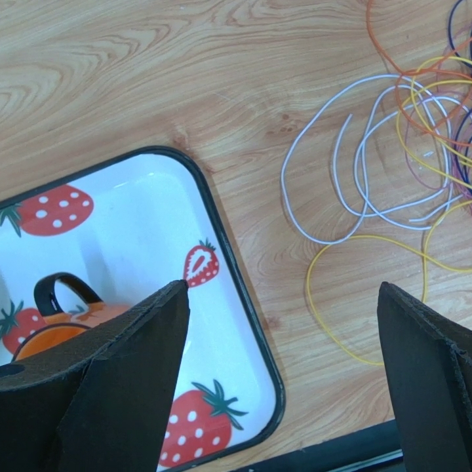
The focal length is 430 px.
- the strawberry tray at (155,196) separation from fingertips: 24.7 centimeters
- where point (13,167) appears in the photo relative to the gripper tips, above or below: above
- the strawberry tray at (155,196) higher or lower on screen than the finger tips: higher
